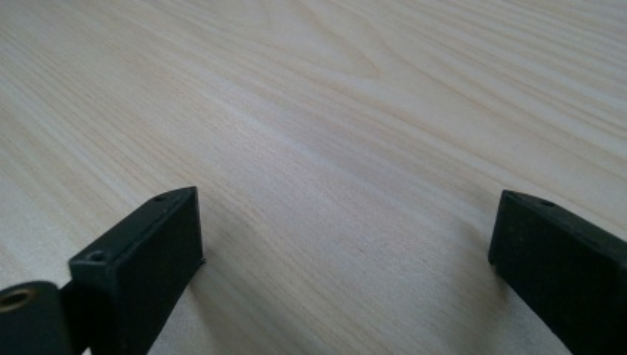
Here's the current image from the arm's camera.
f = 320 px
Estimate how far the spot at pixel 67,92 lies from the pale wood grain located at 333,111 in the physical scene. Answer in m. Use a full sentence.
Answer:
Between the pale wood grain located at 333,111 and the spot at pixel 67,92, the distance is 0.110 m.
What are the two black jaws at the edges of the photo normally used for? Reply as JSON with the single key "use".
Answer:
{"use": "gripping and holding objects"}
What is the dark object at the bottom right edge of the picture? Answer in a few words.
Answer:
a black gripper finger
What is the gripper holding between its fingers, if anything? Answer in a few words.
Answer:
nothing, it is empty
